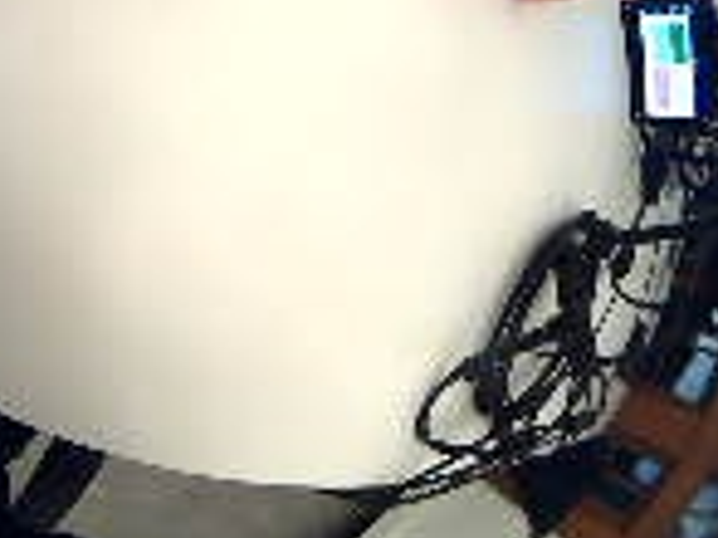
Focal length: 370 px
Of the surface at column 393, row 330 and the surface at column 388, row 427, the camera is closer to the surface at column 393, row 330.
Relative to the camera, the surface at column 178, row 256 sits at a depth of 116 mm.
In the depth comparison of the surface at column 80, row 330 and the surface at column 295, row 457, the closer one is the surface at column 80, row 330.
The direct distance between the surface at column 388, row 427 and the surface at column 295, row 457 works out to 59 mm.
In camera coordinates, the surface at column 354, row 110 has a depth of 132 mm.
